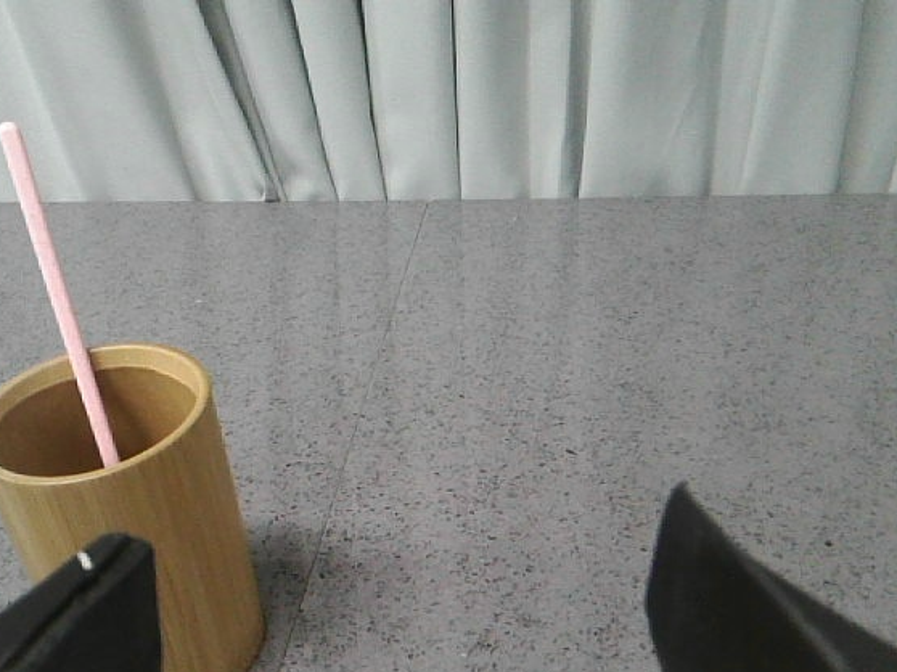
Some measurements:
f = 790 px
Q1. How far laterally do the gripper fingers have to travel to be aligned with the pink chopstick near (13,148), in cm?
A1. 13.9cm left

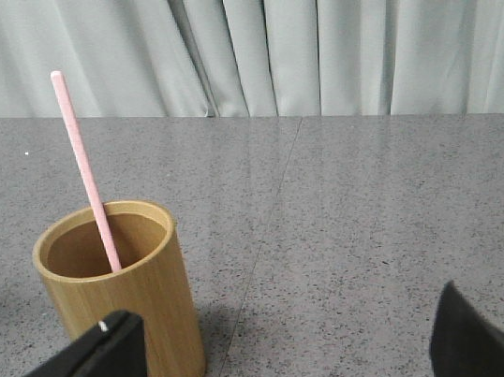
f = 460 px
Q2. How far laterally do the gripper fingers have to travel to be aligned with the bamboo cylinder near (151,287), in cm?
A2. 7.6cm left

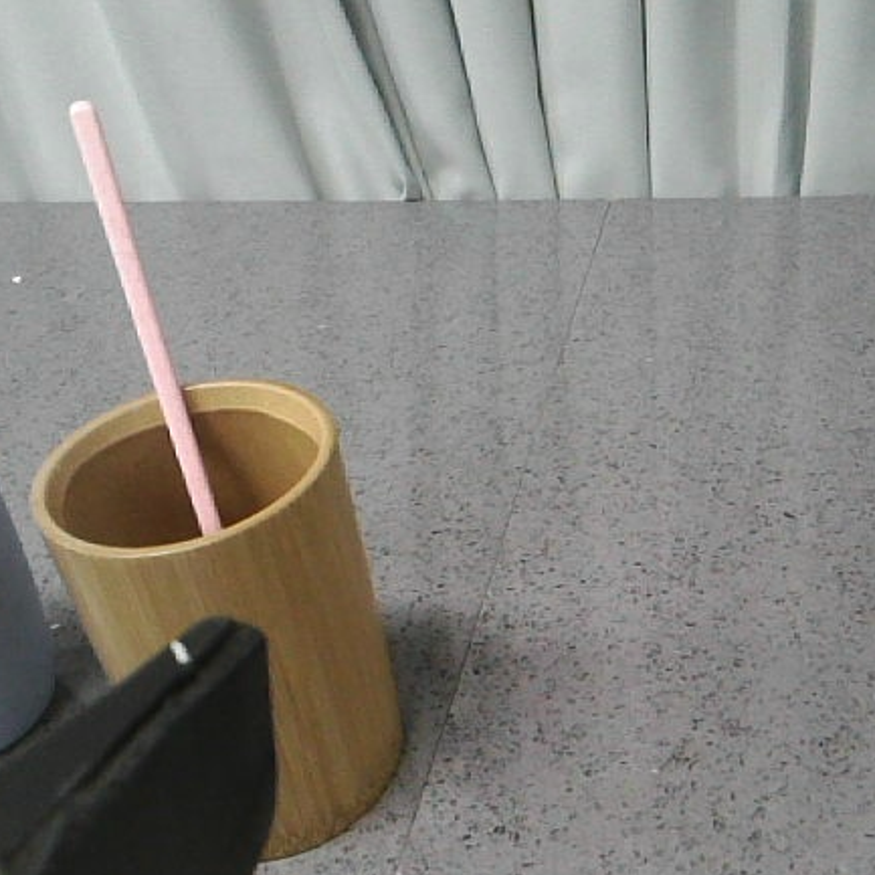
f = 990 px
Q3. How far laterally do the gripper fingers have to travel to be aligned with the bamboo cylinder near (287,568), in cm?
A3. 7.5cm left

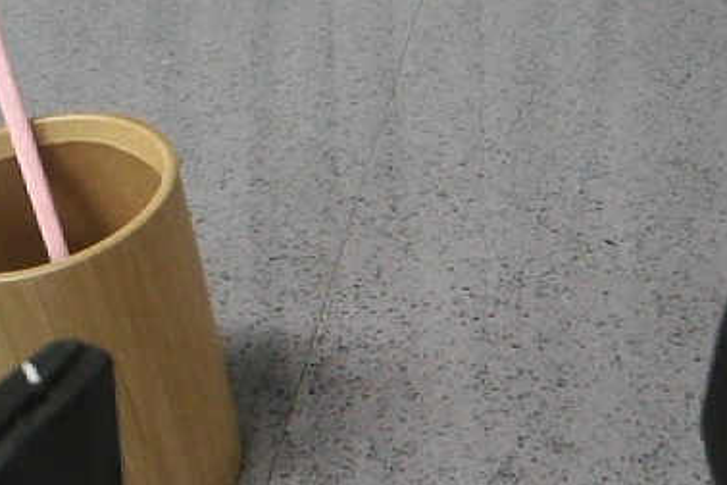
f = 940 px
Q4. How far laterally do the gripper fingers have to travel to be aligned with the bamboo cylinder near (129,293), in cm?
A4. 7.5cm left

